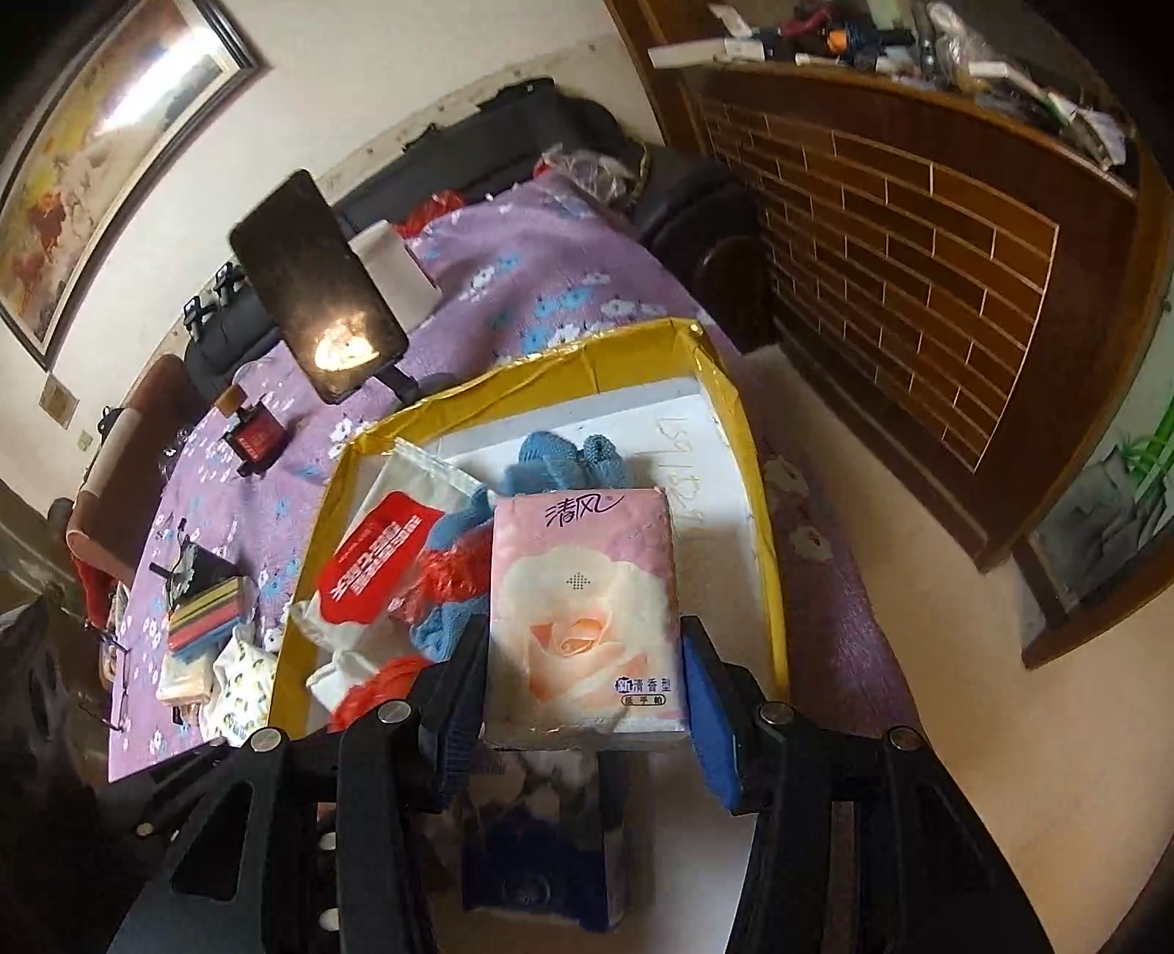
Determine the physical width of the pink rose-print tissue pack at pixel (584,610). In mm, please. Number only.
47
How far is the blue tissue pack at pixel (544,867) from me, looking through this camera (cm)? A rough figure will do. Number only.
11
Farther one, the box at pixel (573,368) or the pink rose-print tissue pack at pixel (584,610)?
box
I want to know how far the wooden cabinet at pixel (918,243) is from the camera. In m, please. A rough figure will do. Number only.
0.46
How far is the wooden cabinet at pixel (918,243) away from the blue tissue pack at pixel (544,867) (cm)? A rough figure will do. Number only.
82
